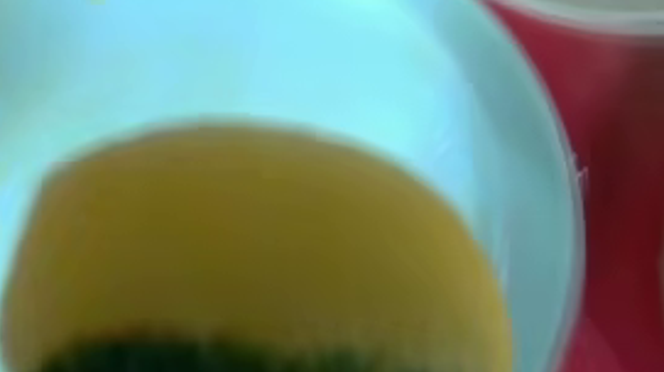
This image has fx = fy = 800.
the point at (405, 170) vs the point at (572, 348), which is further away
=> The point at (572, 348) sits farther back.
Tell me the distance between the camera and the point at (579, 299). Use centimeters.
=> I'd estimate 22.5 centimeters.
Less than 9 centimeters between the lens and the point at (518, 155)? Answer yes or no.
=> no
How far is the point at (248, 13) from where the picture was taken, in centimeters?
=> The camera is 17.6 centimeters from the point at (248, 13).
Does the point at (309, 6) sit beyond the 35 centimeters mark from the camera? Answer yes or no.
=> no
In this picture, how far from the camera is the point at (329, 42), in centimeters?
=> 18.1 centimeters, roughly.
